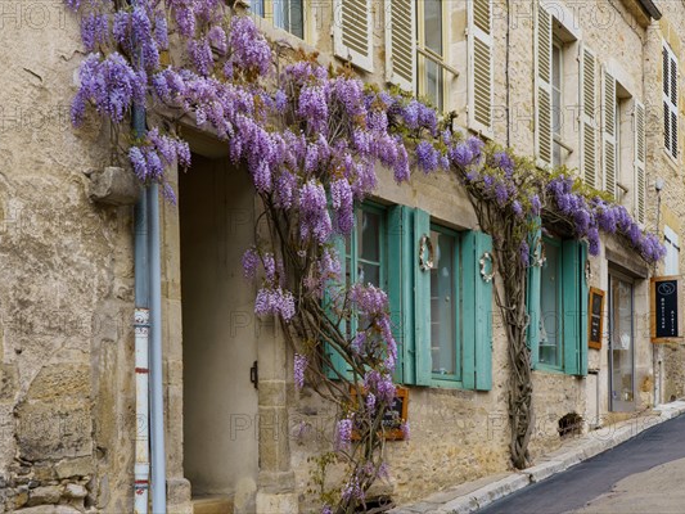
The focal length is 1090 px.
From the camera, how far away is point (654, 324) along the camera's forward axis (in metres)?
14.4

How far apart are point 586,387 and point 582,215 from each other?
1.93 metres

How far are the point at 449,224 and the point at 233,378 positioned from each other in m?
2.72

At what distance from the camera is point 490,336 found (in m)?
9.21

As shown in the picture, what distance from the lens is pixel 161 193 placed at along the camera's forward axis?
577cm

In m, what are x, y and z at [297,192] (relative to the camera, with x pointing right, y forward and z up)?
(-0.27, 6.58, 0.39)

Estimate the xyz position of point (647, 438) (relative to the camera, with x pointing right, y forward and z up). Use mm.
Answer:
(3182, 11305, -1900)

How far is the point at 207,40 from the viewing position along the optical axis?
616 centimetres

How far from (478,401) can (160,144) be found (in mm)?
4408

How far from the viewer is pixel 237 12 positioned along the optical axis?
6.59 meters

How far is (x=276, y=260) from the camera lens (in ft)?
22.1

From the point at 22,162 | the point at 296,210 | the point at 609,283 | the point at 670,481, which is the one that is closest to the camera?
the point at 22,162

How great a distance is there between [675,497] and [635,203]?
676 centimetres

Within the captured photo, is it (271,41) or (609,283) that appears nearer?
(271,41)

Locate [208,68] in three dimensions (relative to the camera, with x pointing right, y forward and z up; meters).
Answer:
(-0.75, 6.13, 1.06)

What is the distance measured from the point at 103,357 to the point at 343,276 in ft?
7.66

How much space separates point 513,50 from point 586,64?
2384 mm

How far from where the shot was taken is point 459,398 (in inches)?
343

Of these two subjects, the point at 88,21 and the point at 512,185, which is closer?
the point at 88,21

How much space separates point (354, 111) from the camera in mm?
7152

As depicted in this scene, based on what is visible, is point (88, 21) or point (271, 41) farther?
point (271, 41)

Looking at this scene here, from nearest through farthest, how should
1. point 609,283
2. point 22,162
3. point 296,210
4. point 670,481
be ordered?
point 22,162 → point 296,210 → point 670,481 → point 609,283

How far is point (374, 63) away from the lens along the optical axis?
790cm
